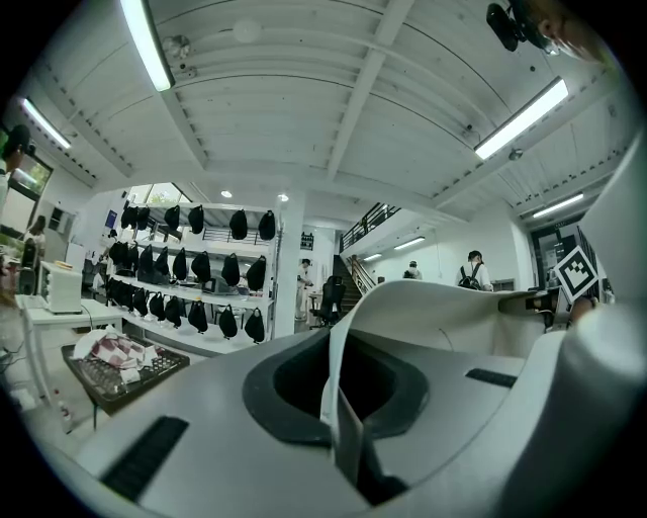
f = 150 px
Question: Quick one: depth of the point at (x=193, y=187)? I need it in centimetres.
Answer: 432.3 centimetres.

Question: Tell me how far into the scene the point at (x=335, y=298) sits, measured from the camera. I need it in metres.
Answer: 2.726 metres.

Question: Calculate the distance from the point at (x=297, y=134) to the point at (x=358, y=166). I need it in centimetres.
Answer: 93.0 centimetres.

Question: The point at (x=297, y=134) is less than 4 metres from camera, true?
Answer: Yes.

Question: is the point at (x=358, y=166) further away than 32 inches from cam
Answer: Yes.

